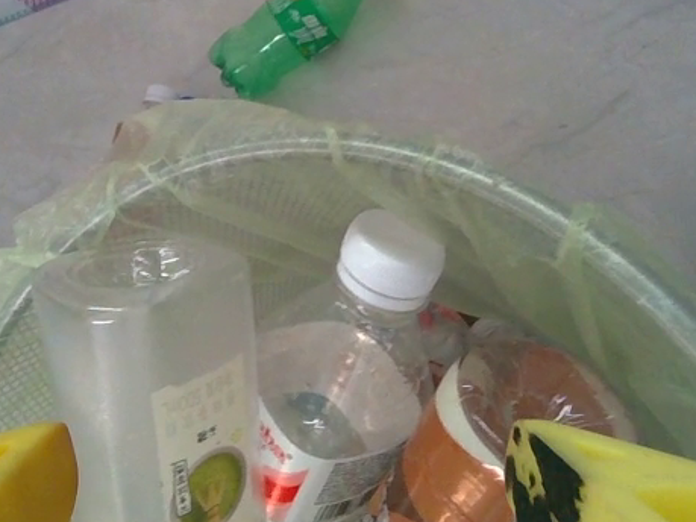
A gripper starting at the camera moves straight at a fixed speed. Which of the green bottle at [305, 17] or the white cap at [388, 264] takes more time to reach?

the green bottle

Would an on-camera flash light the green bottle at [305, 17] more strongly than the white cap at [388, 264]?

no

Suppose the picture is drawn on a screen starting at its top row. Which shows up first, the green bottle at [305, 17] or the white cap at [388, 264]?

the green bottle

